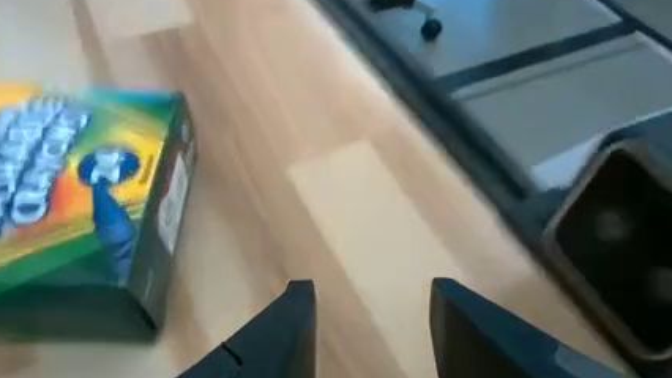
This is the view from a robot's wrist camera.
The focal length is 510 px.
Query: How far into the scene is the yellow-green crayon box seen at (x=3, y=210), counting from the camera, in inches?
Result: 5.1 in
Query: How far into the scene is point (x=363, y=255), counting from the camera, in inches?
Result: 6.2 in
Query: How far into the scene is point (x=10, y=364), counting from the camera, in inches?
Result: 5.3 in
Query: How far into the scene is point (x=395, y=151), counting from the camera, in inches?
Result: 7.3 in
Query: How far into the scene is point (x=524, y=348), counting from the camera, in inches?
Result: 2.8 in
